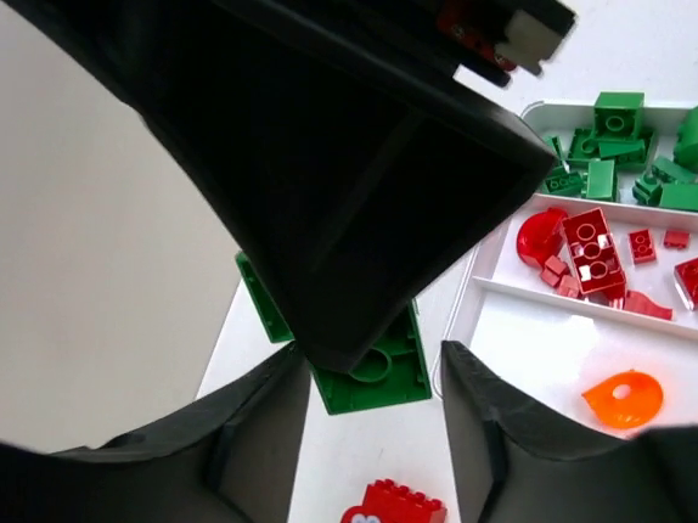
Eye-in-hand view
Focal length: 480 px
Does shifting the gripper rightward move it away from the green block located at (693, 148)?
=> no
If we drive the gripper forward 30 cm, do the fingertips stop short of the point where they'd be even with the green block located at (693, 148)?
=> no
